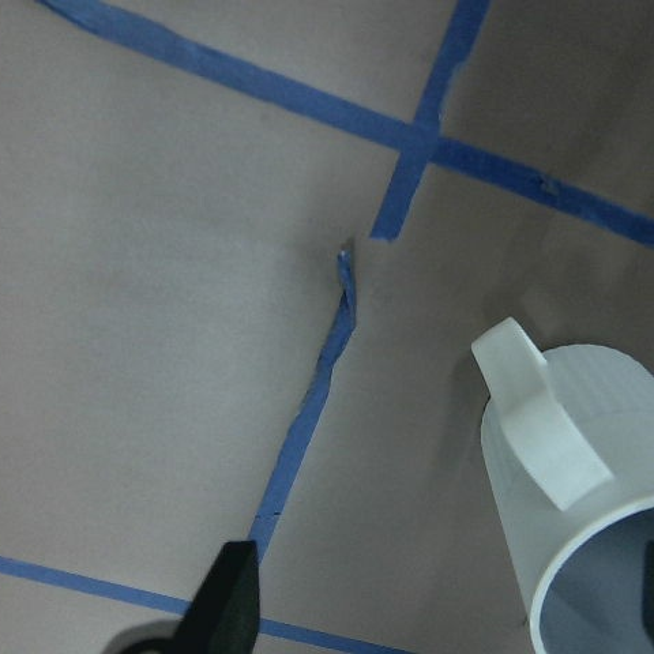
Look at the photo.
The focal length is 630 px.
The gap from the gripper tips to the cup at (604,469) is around 51 millimeters.
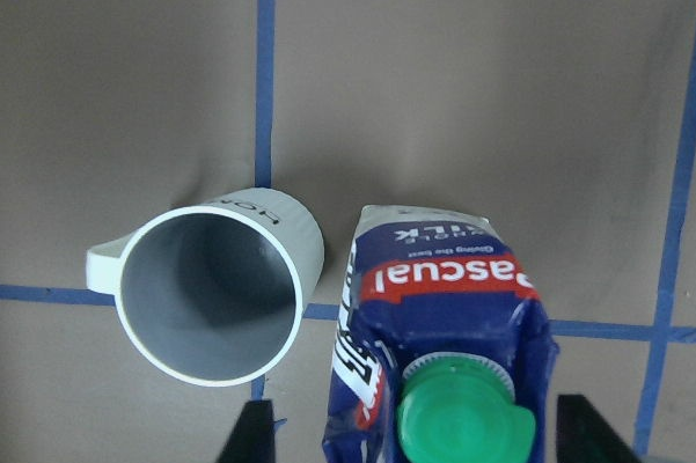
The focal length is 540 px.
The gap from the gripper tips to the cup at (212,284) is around 200 millimeters.
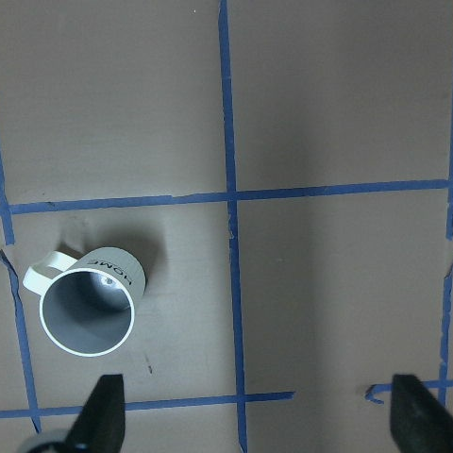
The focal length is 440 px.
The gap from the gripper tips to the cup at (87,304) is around 350 millimeters.
